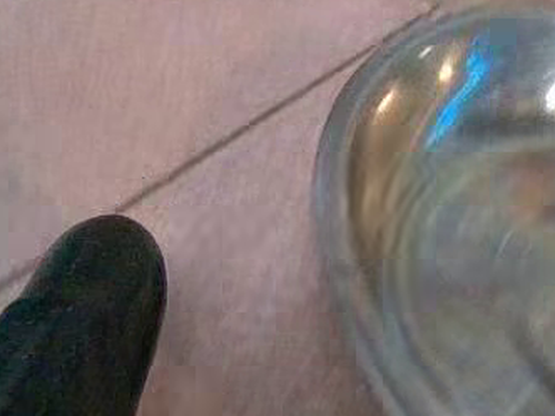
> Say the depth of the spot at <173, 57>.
0.191 metres
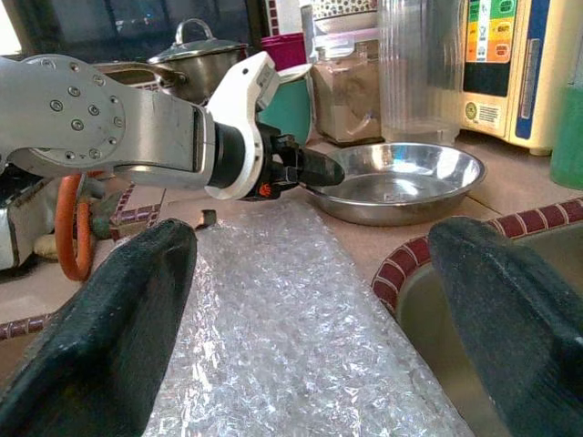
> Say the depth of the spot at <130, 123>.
0.212 metres
